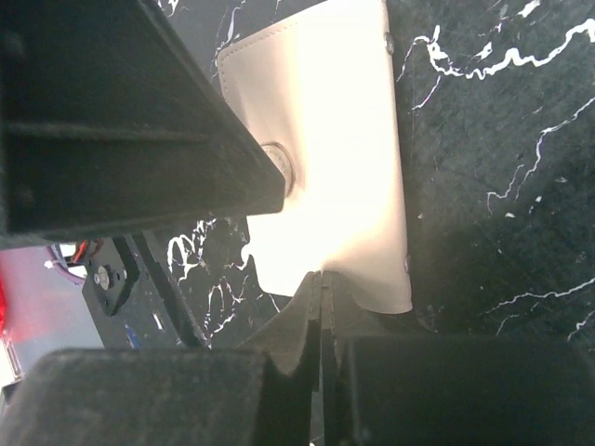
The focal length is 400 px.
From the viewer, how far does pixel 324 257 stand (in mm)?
158

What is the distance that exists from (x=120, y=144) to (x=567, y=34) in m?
0.116

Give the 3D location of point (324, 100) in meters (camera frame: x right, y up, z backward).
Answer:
(0.010, 0.045, -0.148)

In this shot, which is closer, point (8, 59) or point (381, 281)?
point (8, 59)

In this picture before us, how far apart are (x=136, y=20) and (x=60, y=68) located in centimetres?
2.0

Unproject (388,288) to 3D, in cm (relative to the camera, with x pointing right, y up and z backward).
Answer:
(3.2, -2.3, -14.2)

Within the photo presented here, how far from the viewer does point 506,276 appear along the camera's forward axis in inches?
4.65

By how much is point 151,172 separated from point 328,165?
6.7cm

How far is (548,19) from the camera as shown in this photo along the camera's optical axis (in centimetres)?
10.2

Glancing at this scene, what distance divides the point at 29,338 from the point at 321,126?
0.612 m

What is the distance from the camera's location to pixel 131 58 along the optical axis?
0.097 m

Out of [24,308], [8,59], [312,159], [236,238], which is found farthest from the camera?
[24,308]

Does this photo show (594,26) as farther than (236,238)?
No

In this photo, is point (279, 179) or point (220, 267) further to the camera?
point (220, 267)

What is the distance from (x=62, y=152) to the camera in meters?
0.093

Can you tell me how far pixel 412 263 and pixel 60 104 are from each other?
0.367 ft

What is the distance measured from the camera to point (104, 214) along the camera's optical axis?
10.0 centimetres

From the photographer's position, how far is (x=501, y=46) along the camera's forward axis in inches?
4.36

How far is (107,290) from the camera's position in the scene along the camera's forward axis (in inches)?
13.25

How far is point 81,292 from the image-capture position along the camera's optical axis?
0.399 metres

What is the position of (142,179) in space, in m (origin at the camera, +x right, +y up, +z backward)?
(-0.039, 0.011, -0.105)

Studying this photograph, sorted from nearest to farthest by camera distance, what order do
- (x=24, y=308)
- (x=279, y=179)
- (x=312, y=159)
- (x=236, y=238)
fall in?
(x=279, y=179) < (x=312, y=159) < (x=236, y=238) < (x=24, y=308)

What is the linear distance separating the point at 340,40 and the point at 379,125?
3.3 cm
